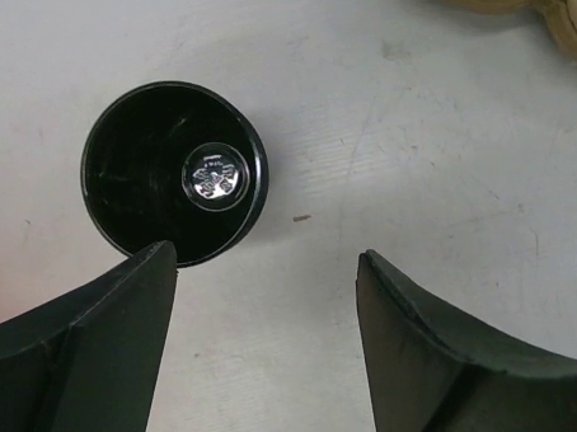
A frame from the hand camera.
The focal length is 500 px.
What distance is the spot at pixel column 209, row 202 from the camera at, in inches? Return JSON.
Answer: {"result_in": 13.5}
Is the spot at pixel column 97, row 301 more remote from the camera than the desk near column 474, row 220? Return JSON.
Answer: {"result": false}
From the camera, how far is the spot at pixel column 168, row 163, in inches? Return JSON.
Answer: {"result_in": 12.5}
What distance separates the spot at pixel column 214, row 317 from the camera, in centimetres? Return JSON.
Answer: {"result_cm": 35.8}
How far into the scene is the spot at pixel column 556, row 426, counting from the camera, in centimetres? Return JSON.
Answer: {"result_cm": 4.7}
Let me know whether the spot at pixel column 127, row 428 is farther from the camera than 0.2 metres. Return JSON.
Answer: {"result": false}
